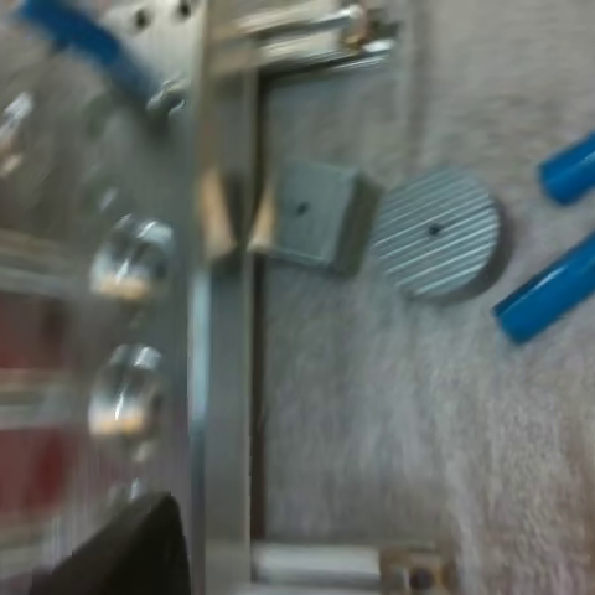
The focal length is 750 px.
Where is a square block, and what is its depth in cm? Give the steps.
Position in the image: (314, 217)
Endpoints: (302, 265), (331, 163)
Size in the image = √((331 − 302)² + (265 − 163)²) = 106 px
True size ≈ 4.1 cm
Distance = focal length × true size / size in the image = 750 × 4.1 / 106 = 29.0 cm
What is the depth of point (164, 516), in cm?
9.3
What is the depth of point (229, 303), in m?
0.292
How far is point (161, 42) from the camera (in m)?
0.294
